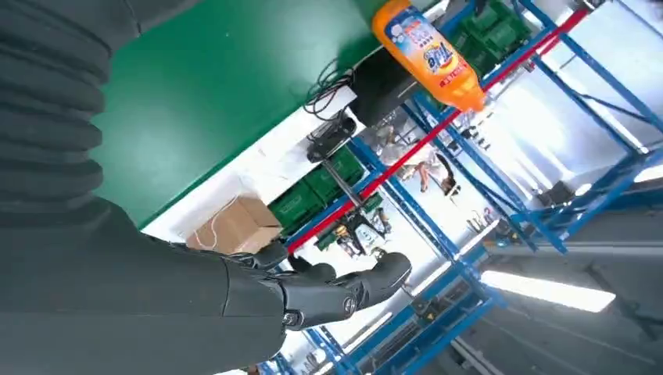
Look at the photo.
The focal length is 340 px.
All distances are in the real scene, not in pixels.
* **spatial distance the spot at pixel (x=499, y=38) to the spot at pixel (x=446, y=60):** 2.15 m
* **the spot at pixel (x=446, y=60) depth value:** 0.61 m
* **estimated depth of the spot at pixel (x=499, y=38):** 2.34 m
